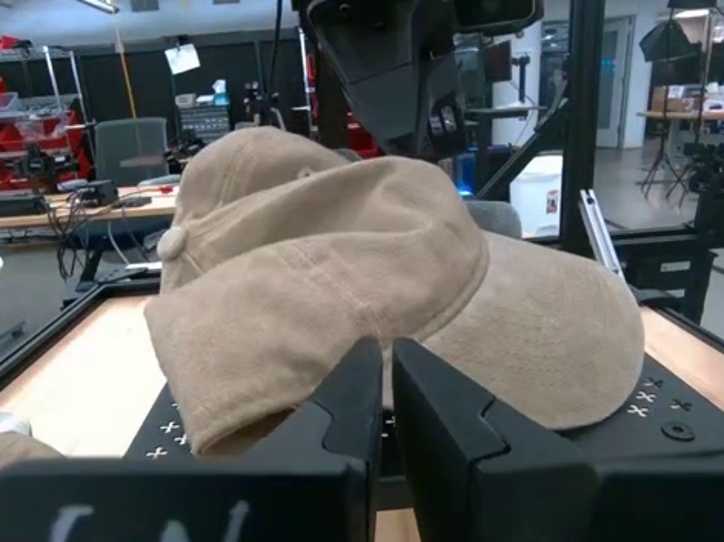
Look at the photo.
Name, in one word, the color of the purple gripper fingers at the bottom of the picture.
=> Black
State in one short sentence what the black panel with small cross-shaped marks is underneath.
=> The black panel is underneath a cap.
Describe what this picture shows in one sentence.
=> A tan baseball cap sits in front of a black robot gripper in a cluttered workshop with desks, shelves and equipment in the background.
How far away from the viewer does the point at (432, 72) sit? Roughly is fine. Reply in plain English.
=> Looks like 10 inches.
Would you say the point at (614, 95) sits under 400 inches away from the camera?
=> yes
